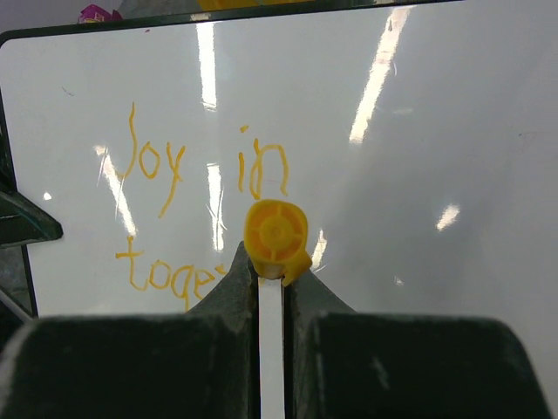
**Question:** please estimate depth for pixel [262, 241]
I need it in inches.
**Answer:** Approx. 2.7in.

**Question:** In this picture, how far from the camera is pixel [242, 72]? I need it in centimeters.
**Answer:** Approx. 19.8cm.

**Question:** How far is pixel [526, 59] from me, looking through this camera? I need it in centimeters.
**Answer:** Approx. 15.5cm.

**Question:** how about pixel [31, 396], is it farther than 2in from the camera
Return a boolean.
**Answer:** False

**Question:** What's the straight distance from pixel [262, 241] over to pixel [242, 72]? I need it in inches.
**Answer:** Approx. 6.1in.

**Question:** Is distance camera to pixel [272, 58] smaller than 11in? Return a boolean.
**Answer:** True

